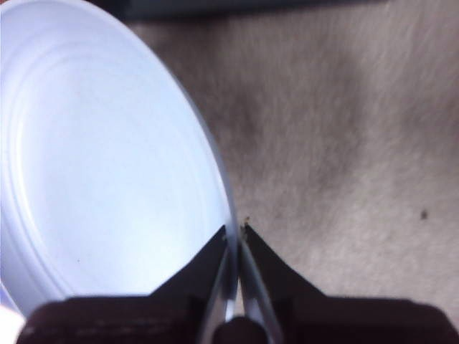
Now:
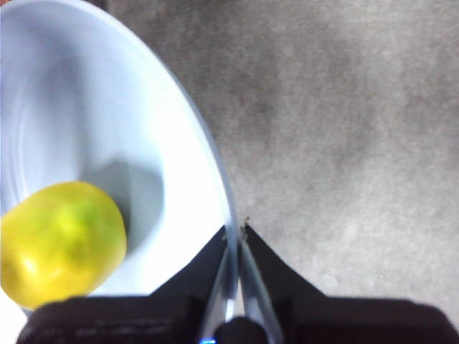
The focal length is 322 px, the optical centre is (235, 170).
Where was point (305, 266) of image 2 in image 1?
hidden
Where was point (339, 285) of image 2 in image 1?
hidden
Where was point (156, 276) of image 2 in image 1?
hidden
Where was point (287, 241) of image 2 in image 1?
hidden
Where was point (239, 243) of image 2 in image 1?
on the gripper
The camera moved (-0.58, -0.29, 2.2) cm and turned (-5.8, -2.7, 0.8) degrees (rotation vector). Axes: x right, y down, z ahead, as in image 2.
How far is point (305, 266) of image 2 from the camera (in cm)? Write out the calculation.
In image 1: hidden, so can't triangulate
Depth ~ 20.4 cm
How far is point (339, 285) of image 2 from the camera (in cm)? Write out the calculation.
In image 1: hidden, so can't triangulate
Depth ~ 19.5 cm
